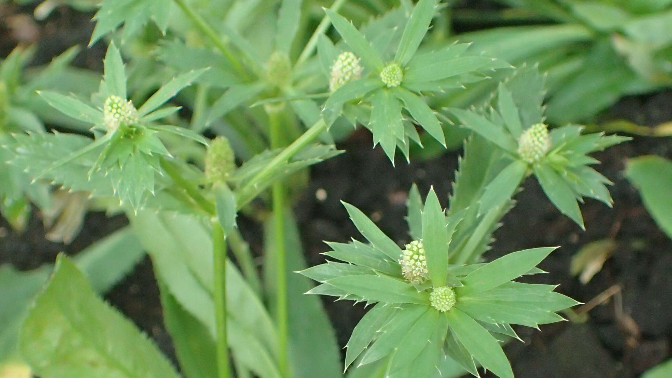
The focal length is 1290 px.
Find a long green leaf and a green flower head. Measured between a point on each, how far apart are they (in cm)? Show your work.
Long green leaf: at (114, 372), depth ~ 37.1 cm
Green flower head: at (432, 302), depth ~ 27.0 cm
Gap in the image plane ~ 8.2 cm
Depth gap = 37.1 - 27.0 = 10.1 cm
Distance = sqrt(gap in the image plane**2 + depth gap**2) = sqrt(8.2**2 + 10.1**2) = 13.0 cm
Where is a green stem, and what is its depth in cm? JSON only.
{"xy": [278, 274], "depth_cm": 33.7}
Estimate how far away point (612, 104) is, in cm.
47.9
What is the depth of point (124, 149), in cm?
28.0
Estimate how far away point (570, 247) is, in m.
0.456
